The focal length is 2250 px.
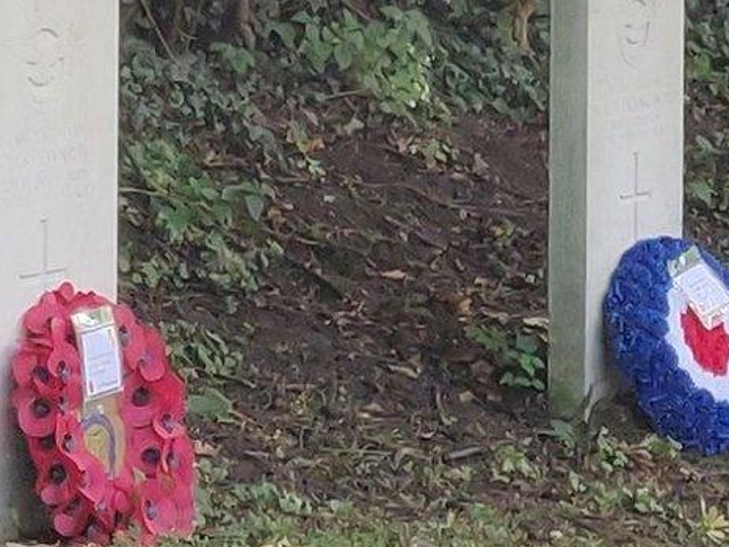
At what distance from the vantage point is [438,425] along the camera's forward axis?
628cm

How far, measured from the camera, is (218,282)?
704cm

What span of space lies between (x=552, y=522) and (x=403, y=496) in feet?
1.33

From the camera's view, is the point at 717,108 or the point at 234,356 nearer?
the point at 234,356

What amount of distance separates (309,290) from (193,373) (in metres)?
0.88

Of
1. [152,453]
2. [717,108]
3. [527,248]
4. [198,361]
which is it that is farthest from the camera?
[717,108]

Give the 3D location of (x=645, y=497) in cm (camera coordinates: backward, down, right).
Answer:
(-567, 57, 71)

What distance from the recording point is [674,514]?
5617 millimetres

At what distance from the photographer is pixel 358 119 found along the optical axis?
8545 millimetres

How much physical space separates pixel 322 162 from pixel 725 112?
2.06 m

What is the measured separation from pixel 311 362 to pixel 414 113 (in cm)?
231

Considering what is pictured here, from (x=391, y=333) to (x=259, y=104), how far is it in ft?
5.93

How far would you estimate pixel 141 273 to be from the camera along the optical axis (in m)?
6.91

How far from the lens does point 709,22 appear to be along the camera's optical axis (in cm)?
1004

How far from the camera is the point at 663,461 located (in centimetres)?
606

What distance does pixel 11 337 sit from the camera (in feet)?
16.7

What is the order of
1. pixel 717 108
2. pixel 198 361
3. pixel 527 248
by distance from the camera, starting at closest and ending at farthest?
1. pixel 198 361
2. pixel 527 248
3. pixel 717 108

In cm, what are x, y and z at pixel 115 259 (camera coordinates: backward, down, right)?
(-541, -3, -60)

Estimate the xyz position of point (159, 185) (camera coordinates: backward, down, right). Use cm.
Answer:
(-741, -29, -67)

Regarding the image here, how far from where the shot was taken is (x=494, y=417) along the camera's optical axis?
639 centimetres

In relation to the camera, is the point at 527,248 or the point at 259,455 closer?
the point at 259,455

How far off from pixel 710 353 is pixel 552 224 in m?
0.59

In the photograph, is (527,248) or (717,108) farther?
(717,108)
